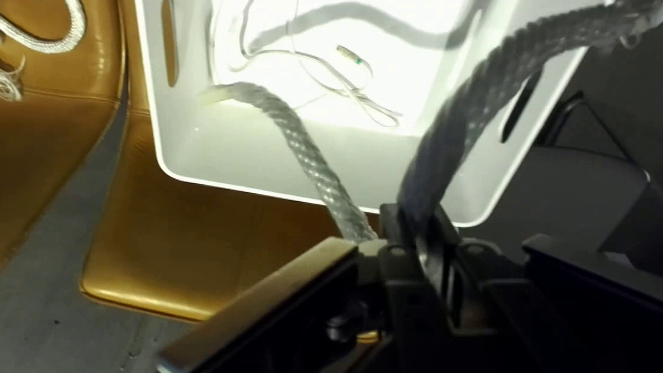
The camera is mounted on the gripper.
Question: Straight-line distance, the surface at (56, 135) to the surface at (84, 152) (m)?
Answer: Roughly 0.045m

Question: The surface at (490, 280) and the surface at (84, 152): which is further from the camera?
Answer: The surface at (84, 152)

Question: Need the camera-distance difference: the surface at (643, 199) minus the surface at (34, 213). Measure in m.
Answer: Roughly 0.623m

Question: For the log: distance between the surface at (17, 49) and the surface at (490, 280) (m)?
Answer: Roughly 0.663m

Question: Find the distance between the surface at (56, 135) and the camera. Measure in m.
Answer: Roughly 0.550m

